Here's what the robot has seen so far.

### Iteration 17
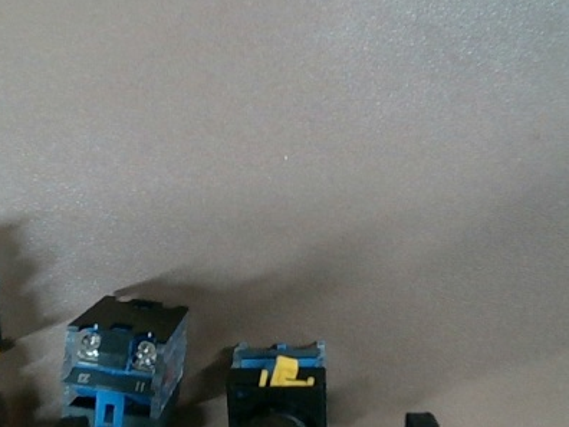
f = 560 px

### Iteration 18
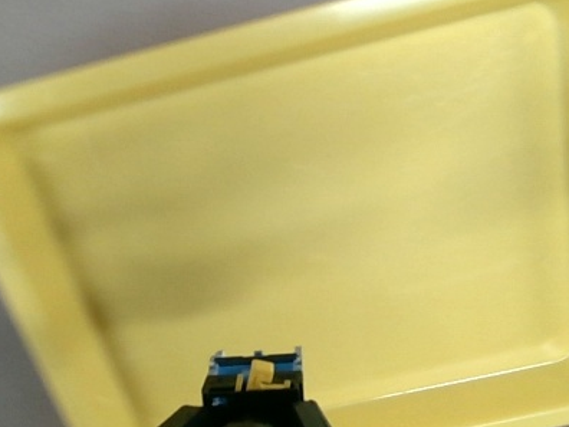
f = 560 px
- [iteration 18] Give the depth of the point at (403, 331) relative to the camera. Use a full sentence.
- Looking through the camera, the point at (403, 331) is about 33.6 cm away.
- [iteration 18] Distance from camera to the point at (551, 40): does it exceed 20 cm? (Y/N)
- Y
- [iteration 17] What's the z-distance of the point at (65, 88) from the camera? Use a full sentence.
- The camera is separated from the point at (65, 88) by 18.3 cm.
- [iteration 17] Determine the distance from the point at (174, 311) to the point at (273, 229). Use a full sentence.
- The distance separating the point at (174, 311) and the point at (273, 229) is roughly 4.3 cm.
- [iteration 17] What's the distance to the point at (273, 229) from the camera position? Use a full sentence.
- The distance from the camera to the point at (273, 229) comes out to 18.6 cm.
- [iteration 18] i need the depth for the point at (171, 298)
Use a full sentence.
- From where the picture was taken, the point at (171, 298) is about 32.7 cm away.
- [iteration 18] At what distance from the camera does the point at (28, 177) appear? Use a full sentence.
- The point at (28, 177) has a depth from the camera of 29.9 cm.
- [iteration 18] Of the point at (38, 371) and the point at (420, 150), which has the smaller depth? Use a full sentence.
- The point at (38, 371) and the point at (420, 150) differ in depth, and the closer of them is the point at (420, 150).
